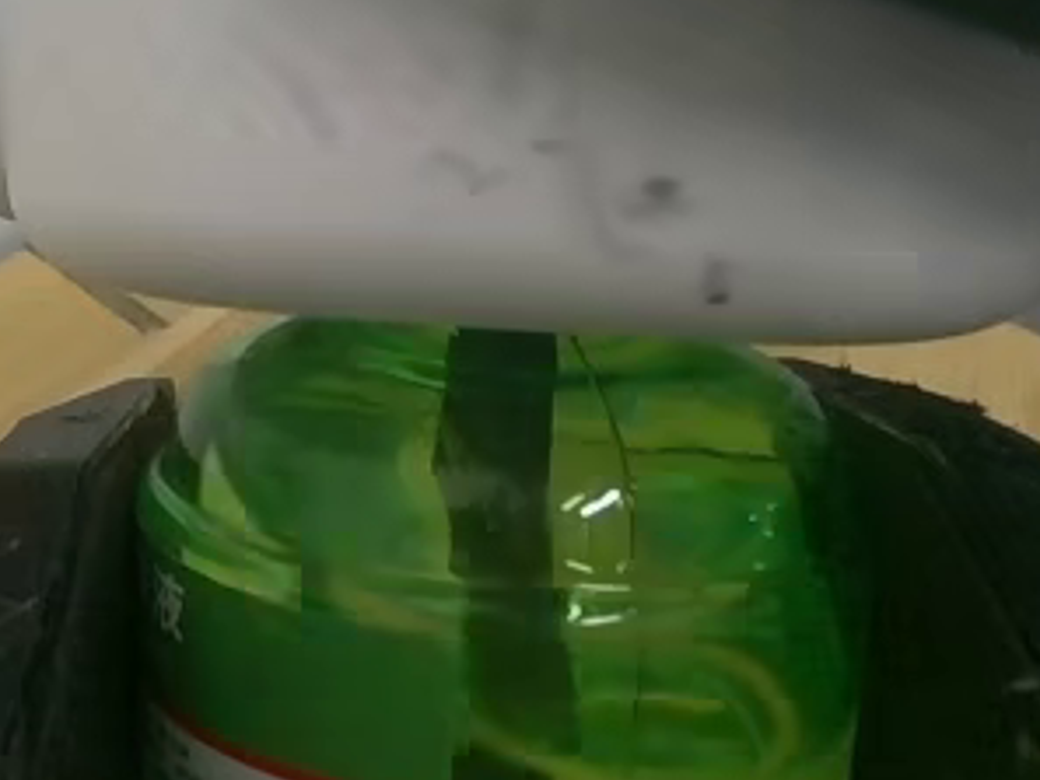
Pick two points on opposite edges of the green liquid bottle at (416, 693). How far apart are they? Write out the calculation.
Real size ≈ 3.8 cm
Edges: (148, 677), (854, 720)
Apparent size = sqrt((854 - 148)^2 + (720 - 677)^2) = 707 px
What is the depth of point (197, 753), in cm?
7.2
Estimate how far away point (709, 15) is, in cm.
5.3
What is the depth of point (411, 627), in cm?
6.6
